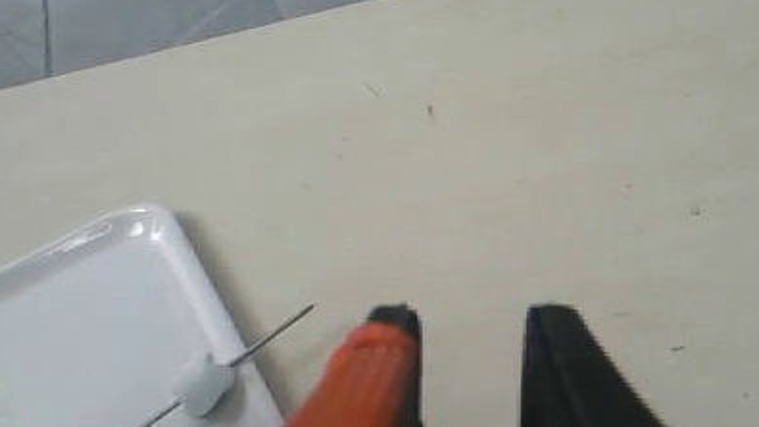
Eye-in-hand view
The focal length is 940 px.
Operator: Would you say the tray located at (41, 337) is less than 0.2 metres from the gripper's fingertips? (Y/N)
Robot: N
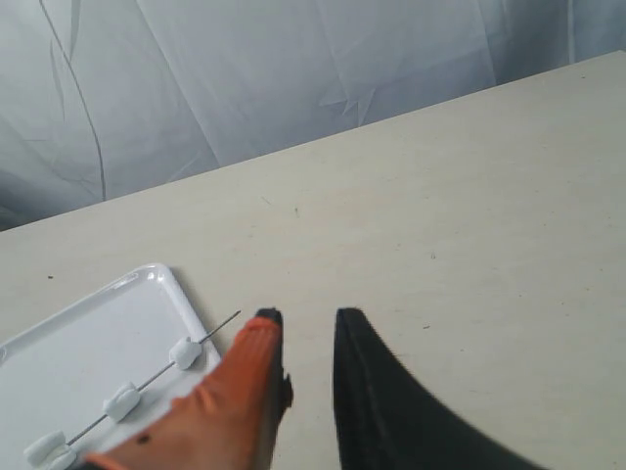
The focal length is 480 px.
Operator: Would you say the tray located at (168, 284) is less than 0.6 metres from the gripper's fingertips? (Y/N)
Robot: Y
